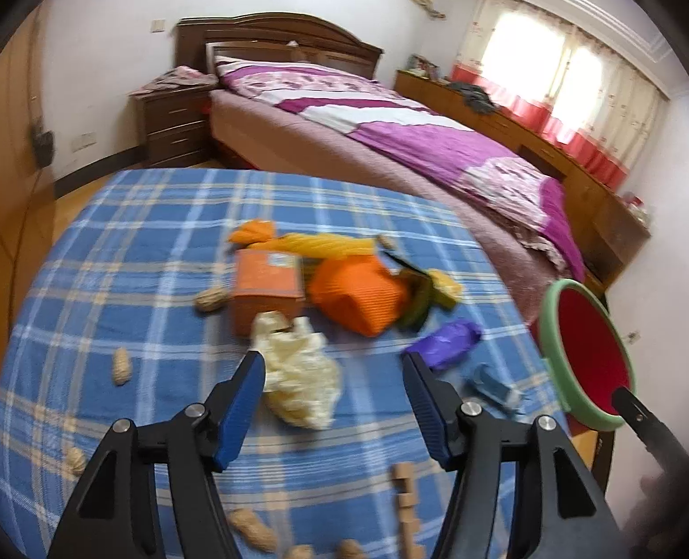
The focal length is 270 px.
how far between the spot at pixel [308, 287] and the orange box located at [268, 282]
5.7cm or so.

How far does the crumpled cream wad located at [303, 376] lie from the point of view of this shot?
The crumpled cream wad located at [303, 376] sits about 14.5cm away.

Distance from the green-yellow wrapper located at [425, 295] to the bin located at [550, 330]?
Approximately 19.9cm.

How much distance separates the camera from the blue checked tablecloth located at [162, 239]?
Depth: 23.1cm.

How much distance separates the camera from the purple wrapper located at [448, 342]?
About 20.8cm from the camera.

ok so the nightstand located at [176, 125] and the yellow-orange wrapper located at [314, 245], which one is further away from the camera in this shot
The nightstand sits farther back.

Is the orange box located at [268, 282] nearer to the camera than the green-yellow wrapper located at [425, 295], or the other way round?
The orange box is closer.

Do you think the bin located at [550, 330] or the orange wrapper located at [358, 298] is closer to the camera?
The closer one is the orange wrapper.

